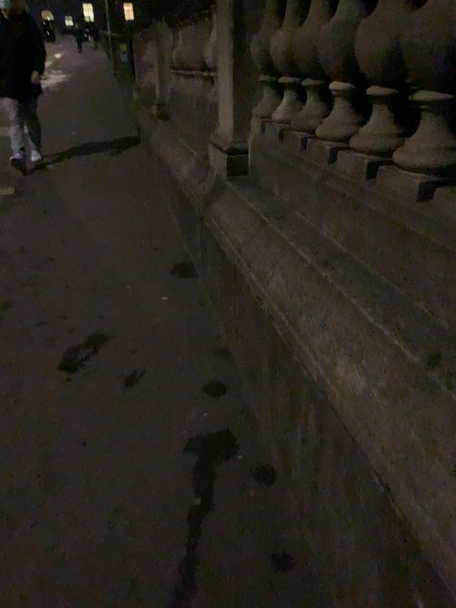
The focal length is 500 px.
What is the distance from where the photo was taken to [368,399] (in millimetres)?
1004

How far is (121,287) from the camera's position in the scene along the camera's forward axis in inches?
114

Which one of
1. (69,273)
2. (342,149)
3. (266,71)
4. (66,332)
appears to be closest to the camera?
(342,149)

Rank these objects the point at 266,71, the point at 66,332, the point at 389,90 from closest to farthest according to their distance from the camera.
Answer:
1. the point at 389,90
2. the point at 266,71
3. the point at 66,332

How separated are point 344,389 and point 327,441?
170 mm

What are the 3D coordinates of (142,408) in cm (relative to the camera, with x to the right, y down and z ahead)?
(-33, 44, 198)

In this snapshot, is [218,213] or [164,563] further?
[218,213]

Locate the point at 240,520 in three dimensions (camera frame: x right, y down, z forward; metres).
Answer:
(0.04, 0.66, 1.50)

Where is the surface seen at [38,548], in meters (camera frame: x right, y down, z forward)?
(-0.54, 0.72, 1.45)

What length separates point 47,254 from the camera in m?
3.38

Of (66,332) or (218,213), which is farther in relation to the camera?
(66,332)

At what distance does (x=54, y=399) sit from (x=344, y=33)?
1.67m

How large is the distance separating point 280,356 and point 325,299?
0.28m

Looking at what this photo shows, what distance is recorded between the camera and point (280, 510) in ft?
4.87

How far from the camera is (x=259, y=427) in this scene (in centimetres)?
178

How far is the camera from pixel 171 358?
7.39 feet

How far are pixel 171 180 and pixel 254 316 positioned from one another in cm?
251

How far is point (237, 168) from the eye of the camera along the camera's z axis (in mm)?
2373

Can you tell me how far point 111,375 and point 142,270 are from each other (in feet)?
3.38

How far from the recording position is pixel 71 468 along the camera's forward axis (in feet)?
5.64

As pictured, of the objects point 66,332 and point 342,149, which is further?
point 66,332

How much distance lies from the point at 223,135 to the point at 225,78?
254 millimetres

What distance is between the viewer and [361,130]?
1507 mm
